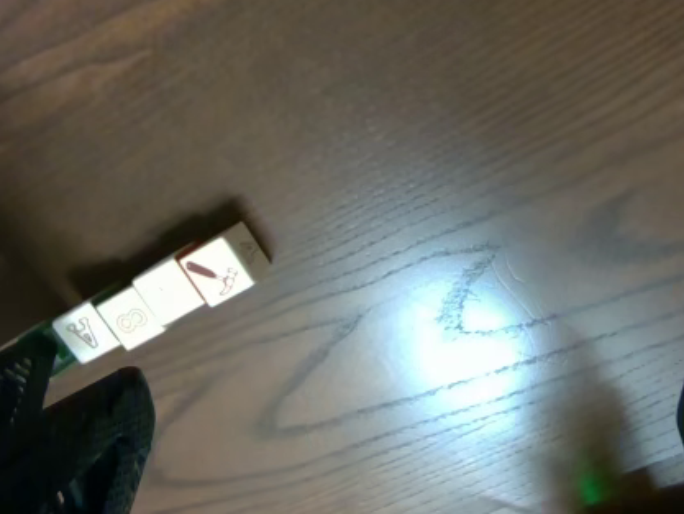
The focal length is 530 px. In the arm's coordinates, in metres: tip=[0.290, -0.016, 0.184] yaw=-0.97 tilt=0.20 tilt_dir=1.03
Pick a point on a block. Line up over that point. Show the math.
Block: pixel (225, 266)
Spot straight below the gripper: (439, 193)
Offset right in the image ≈ -0.109 m
Offset up in the image ≈ -0.035 m
Image right, in the arm's axes = (cos(yaw), sin(yaw)) = (cos(-0.97), sin(-0.97)) = (0.565, -0.825)
Image up, in the arm's axes = (-sin(yaw), cos(yaw)) = (0.825, 0.565)
Move = offset right × image right + offset up × image up = -0.109 × (0.565, -0.825) + (-0.035) × (0.825, 0.565) = (-0.090, 0.070) m
Goal = tip + move = (0.290, -0.016) + (-0.090, 0.070) = (0.200, 0.054) m
Length of the move = √((-0.090)² + 0.070²) = 0.114 m
Lined up before moving (within 0.02 m)? 0.114 ≥ 0.02, so no
